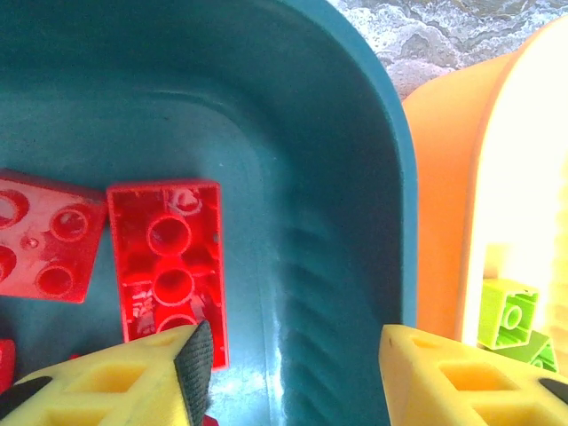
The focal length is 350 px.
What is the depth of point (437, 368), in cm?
6.6
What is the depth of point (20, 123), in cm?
10.1
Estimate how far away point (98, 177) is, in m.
0.112
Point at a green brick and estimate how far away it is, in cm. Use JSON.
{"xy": [508, 308], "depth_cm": 18.0}
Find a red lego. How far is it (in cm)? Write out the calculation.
Location: (164, 222)
Edges: (117, 278), (222, 273)
Apparent span = √((222 − 117)² + (278 − 273)²) = 105 px
Real span ≈ 3.1 cm
Distance from the camera = focal length × real span ÷ apparent span = 350 × 3.1 ÷ 105 = 10.3 cm
